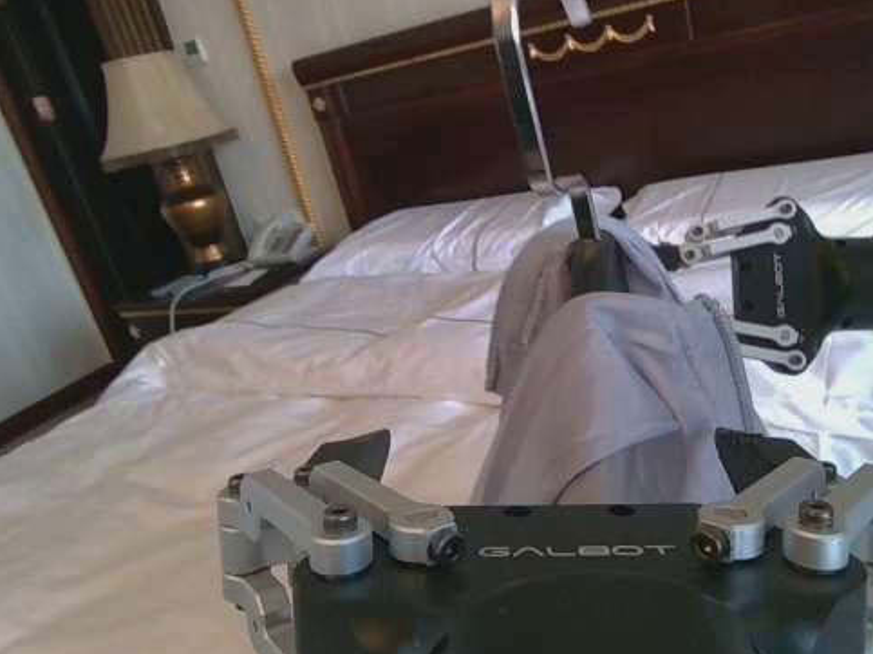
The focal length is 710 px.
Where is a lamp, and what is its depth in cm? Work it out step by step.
Pixel: (161, 121)
Edge pixels: (102, 159), (210, 161)
Span in the image = sqrt((210 - 102)^2 + (161 - 159)^2) = 108 px
Real span: about 35.8 cm
Depth = focal length * real span / span in the image = 710 * 35.8 / 108 = 235.4 cm
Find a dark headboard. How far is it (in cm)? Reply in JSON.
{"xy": [872, 26], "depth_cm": 157.9}
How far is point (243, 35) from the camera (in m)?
2.401
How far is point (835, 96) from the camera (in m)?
1.667
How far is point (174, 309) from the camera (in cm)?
215.2
